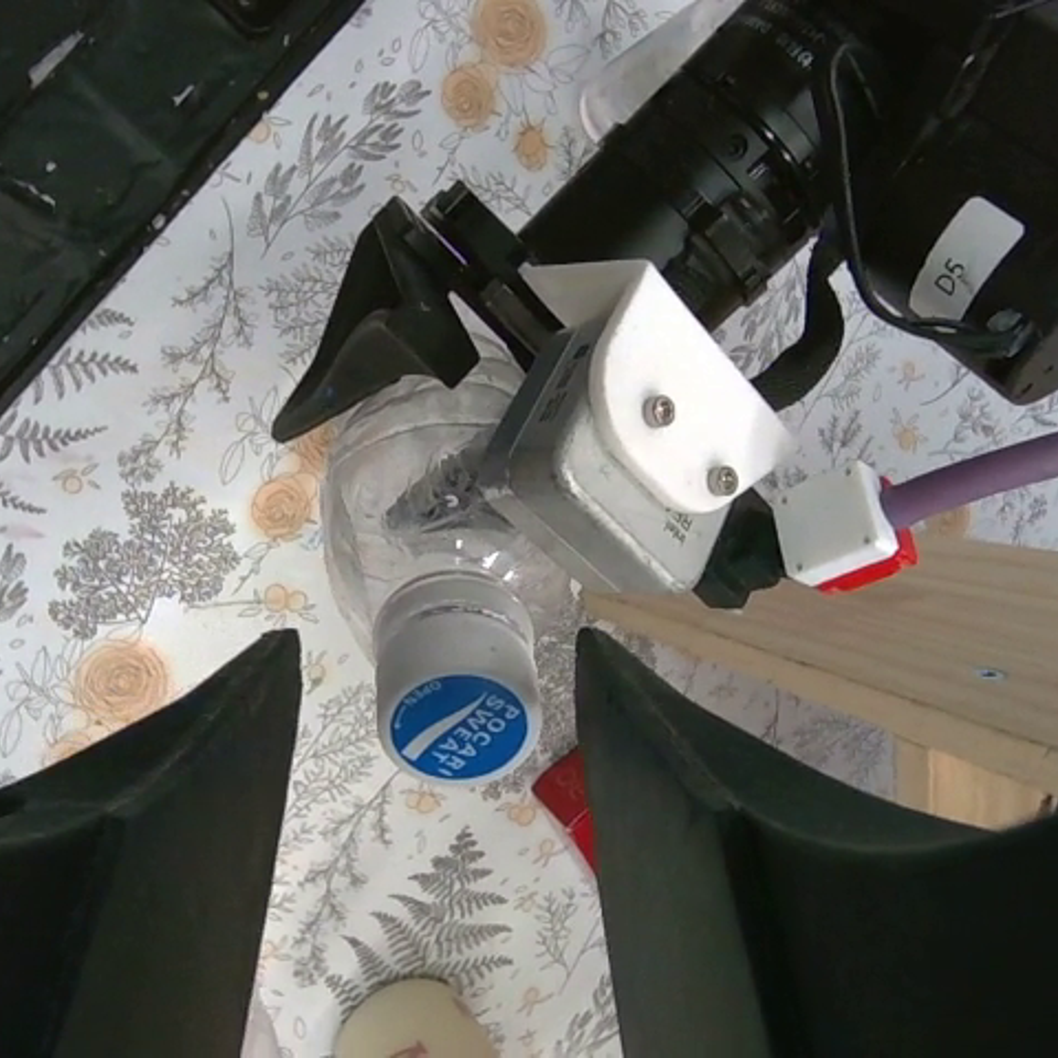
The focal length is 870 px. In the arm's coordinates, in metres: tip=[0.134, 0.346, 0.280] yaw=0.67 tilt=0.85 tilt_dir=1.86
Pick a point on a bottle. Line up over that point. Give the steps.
Bottle: pixel (446, 594)
Spot straight below the gripper: (430, 646)
Error right in the picture ~ 0.008 m
Error up in the picture ~ 0.008 m
Picture right, in the arm's axes = (cos(yaw), sin(yaw)) = (cos(0.67), sin(0.67)) = (0.784, 0.621)
Picture up, in the arm's axes = (-sin(yaw), cos(yaw)) = (-0.621, 0.784)
Move = error right * picture right + error up * picture up = 0.008 * (0.784, 0.621) + 0.008 * (-0.621, 0.784) = (0.001, 0.011) m
Target = tip + move = (0.134, 0.346) + (0.001, 0.011) = (0.135, 0.357) m
Length of the move = sqrt(0.001**2 + 0.011**2) = 0.011 m
Lined up before moving (within 0.02 m)? 0.011 < 0.02, so yes
